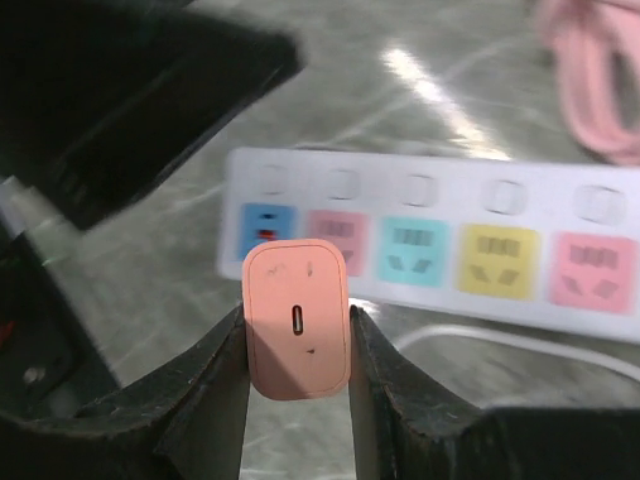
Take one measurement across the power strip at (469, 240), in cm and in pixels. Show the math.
Real size ≈ 7.6 cm
Edge pixels: (464, 315), (475, 161)
Apparent size = √((475 - 464)² + (315 - 161)²) = 154 px
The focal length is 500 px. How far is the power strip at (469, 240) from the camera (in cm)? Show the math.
Distance = focal length · real size / apparent size = 500 · 7.6 / 154 = 24.7 cm
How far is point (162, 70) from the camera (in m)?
0.136
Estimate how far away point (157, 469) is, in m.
0.065
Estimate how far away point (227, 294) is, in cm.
32.9
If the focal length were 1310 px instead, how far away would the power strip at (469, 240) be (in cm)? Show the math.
Distance = focal length · real size / apparent size = 1310 · 7.6 / 154 = 64.6 cm
